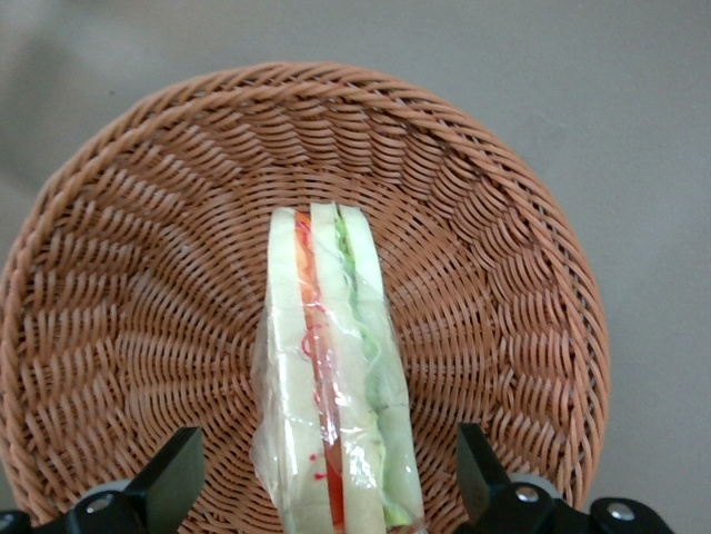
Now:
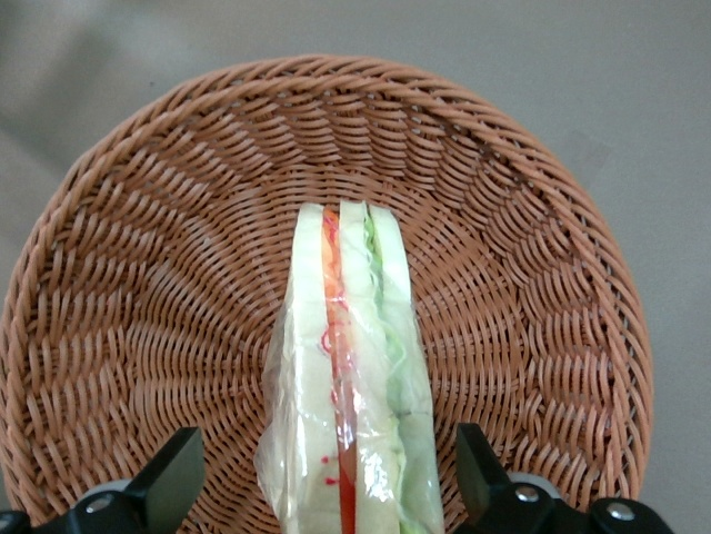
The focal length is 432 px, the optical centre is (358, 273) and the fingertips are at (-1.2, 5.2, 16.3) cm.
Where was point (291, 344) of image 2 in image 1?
[274, 350]
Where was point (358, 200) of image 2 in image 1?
[328, 200]
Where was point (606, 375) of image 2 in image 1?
[567, 350]
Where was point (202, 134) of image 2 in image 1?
[169, 146]
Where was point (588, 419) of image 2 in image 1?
[554, 390]
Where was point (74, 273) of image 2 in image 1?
[57, 292]
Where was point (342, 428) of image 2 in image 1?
[326, 427]
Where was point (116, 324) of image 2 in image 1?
[103, 336]
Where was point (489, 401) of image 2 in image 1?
[465, 378]
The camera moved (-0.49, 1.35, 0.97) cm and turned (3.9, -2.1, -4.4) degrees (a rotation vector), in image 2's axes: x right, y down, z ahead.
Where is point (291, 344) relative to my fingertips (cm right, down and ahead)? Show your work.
Same point in image 1: (274, 350)
Lens distortion: small
Without the rotation = (274, 350) rotated by (-3.9, 2.1, 4.4) degrees = (282, 374)
Disparity in y = 374 - 344 = 30 px
Pixels from centre = 374 - 273 = 101 px
Depth = (focal length * move down - pixels from centre * move ahead) / disparity = (432 * 1.35 - 101 * 0.97) / 30 = (583.2 - 97.97) / 30 = 485.23 / 30 = 16.2 cm
Right of the camera = (x - centre x) * depth / focal length = (291 - 358) * 16.2 / 432 = -2.5 cm
Down from the camera = (y - centre y) * depth / focal length = (344 - 273) * 16.2 / 432 = 2.7 cm
Offset = (right, down, depth) - fingertips = (-2.5, 2.7, 16.2) - (-1.2, 5.2, 16.3) = (-1.3, -2.5, -0.1) cm
Would the fingertips close on that exact spot? no
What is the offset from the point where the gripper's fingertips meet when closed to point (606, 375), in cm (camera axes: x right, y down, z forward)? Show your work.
Same point in image 1: (567, 350)
Lens distortion: small
Without the rotation = (567, 350) rotated by (-3.9, 2.1, 4.4) degrees = (583, 400)
Disparity in y = 400 - 375 = 25 px
Pixels from centre = 400 - 273 = 127 px
Depth = (focal length * move down - pixels from centre * move ahead) / disparity = (432 * 1.35 - 127 * 0.97) / 25 = (583.2 - 123.19) / 25 = 460.01 / 25 = 18.4 cm
Right of the camera = (x - centre x) * depth / focal length = (606 - 358) * 18.4 / 432 = 10.6 cm
Down from the camera = (y - centre y) * depth / focal length = (375 - 273) * 18.4 / 432 = 4.3 cm
Offset = (right, down, depth) - fingertips = (10.6, 4.3, 18.4) - (-1.2, 5.2, 16.3) = (11.8, -0.9, 2.1) cm
Would the fingertips close on that exact spot? no
